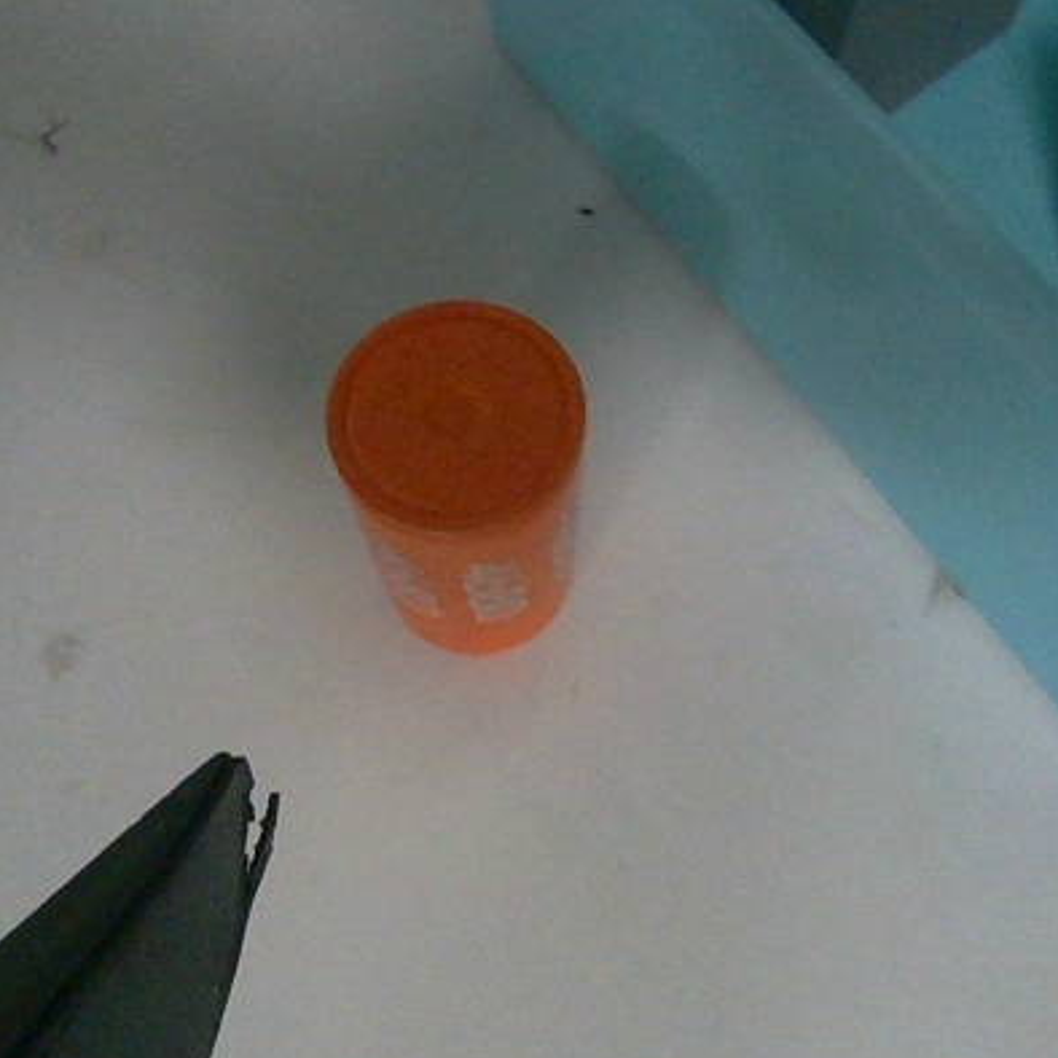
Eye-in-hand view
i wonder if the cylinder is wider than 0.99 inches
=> yes
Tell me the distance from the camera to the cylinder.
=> 7.2 inches
